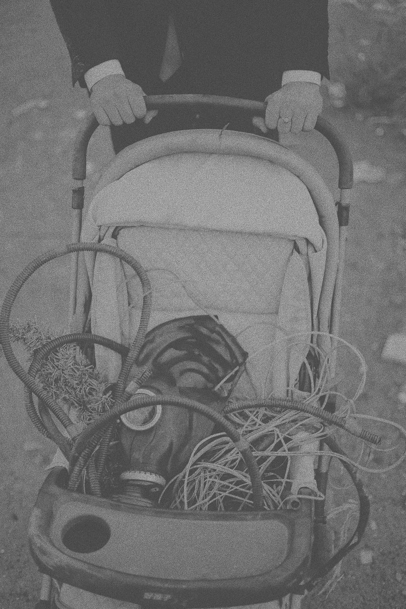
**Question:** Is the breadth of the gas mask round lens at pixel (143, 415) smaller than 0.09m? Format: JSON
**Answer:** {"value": true}

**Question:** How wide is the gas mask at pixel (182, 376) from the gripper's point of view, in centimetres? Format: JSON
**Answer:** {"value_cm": 15.4}

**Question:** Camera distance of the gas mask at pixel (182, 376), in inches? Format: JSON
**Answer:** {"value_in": 55.1}

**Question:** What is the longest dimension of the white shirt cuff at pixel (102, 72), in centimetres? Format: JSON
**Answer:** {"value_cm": 6.7}

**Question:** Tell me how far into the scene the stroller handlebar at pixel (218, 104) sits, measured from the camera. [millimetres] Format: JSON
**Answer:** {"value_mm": 1379}

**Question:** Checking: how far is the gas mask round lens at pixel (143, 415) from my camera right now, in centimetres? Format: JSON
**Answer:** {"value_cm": 133.2}

